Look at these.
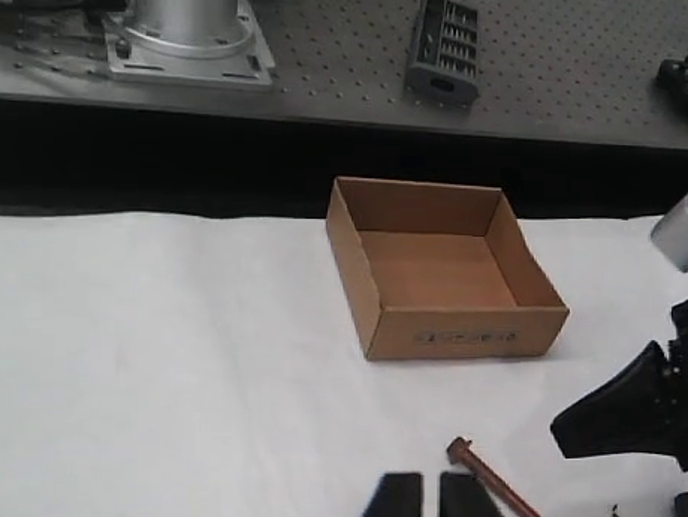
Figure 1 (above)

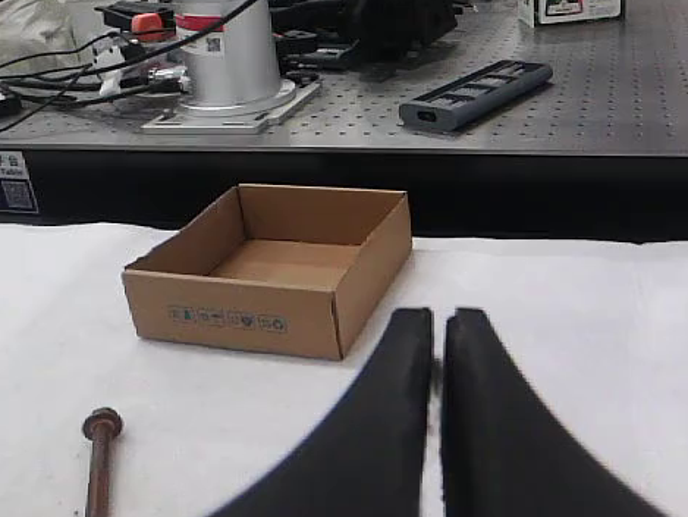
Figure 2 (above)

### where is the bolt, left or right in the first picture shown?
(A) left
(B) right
B

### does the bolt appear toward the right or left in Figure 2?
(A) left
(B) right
A

